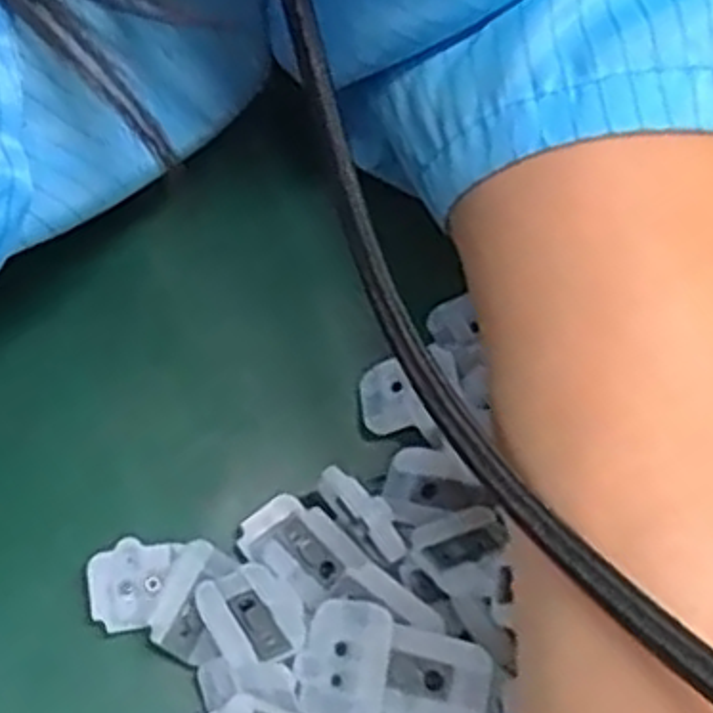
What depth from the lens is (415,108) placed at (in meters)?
0.218

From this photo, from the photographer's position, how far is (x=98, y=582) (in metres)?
0.215

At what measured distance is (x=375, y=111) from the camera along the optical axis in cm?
22.8

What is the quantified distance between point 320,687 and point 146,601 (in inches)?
1.53

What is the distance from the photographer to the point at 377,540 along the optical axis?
215 mm

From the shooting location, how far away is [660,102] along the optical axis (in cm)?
19.8

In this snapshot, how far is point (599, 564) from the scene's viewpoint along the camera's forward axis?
0.530ft

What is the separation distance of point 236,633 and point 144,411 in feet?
0.187

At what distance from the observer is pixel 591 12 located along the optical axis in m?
0.206

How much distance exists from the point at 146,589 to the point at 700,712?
10.7 cm

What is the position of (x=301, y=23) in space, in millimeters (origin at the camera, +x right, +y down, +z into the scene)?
(-11, -63, 204)

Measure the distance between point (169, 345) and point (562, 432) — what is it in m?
0.102

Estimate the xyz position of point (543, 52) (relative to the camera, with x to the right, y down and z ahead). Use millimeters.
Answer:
(33, -55, 203)

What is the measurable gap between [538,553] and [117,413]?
103mm

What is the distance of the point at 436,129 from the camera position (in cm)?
21.4

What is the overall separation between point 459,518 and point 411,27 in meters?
0.096

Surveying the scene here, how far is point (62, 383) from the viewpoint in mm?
235

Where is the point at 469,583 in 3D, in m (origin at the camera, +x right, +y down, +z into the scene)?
(0.020, 0.042, 0.210)
